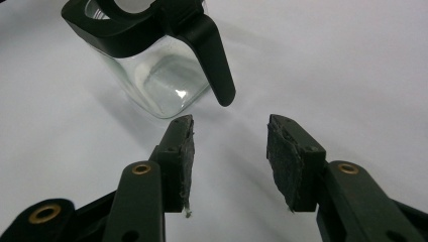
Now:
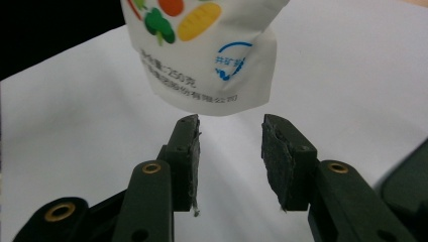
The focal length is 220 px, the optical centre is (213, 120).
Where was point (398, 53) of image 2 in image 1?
out of view
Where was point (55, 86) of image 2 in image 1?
out of view
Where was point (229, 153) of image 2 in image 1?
[77, 63]
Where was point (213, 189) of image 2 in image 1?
[61, 86]
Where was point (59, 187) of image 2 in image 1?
out of view
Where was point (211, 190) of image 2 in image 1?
[59, 87]
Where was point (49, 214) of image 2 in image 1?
on the gripper
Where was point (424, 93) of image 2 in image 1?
out of view
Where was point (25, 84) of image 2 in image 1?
out of view
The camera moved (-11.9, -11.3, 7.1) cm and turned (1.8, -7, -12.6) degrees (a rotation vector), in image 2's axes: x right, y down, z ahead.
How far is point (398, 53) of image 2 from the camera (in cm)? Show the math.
In image 1: out of view, so can't triangulate
Depth by eye: about 22.9 cm
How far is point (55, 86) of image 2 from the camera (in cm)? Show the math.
In image 1: out of view, so can't triangulate
Depth by eye: about 29.7 cm
